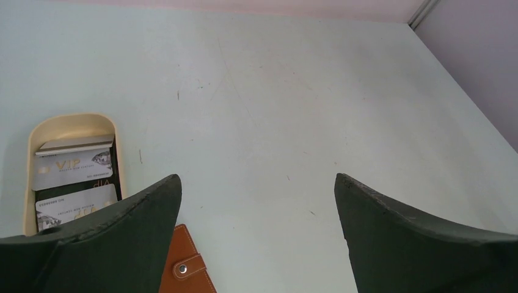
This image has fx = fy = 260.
As the wrist camera sees it, which direction, right or left, takes the gripper away from contact with the white VIP card at (62, 209)?
A) left B) right
B)
Want the beige oval tray at (88, 124) closer to the image centre? Push it from which side, right or left?
A) left B) right
A)
